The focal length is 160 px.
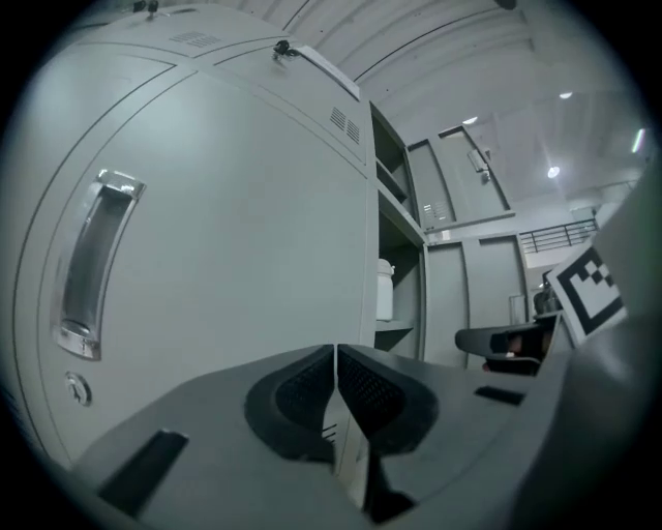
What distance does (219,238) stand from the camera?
0.085 metres

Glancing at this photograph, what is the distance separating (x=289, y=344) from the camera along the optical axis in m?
0.105

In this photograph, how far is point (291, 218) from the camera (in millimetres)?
123

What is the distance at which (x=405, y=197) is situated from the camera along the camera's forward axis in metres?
0.522

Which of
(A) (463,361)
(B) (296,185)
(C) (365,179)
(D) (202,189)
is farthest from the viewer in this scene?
(A) (463,361)

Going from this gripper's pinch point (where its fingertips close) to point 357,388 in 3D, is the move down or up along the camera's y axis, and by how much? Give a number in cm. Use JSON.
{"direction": "down", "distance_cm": 2.1}

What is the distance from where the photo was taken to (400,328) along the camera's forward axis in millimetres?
341

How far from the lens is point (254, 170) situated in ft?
0.348

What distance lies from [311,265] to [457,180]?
1.712 ft

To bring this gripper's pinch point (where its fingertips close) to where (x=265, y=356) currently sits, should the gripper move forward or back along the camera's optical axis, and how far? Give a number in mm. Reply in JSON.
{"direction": "back", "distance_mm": 18}

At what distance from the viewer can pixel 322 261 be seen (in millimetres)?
139

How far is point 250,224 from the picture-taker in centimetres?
10.0

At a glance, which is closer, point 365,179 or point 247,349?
point 247,349

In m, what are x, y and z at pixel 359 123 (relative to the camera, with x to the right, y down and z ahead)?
(0.057, -0.297, 0.258)

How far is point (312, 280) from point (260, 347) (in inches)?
2.55

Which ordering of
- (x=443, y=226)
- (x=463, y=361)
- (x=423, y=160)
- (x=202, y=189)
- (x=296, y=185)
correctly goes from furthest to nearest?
(x=423, y=160) → (x=443, y=226) → (x=463, y=361) → (x=296, y=185) → (x=202, y=189)

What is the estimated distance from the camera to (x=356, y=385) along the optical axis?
8.2cm

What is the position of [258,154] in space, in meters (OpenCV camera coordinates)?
(-0.063, -0.094, 0.109)

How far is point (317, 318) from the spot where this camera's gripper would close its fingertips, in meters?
0.028

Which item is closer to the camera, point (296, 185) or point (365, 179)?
point (296, 185)

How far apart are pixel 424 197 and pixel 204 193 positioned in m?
0.551

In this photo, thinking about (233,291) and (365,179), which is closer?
(233,291)

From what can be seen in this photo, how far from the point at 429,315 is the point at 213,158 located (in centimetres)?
46.4

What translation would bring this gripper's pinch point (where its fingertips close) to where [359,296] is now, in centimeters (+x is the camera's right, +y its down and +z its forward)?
(2.2, -1.9, 5.7)

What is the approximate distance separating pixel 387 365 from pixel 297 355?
5.4 centimetres

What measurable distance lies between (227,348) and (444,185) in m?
0.599

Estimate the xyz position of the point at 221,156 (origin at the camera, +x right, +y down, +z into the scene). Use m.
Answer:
(-0.082, -0.082, 0.088)
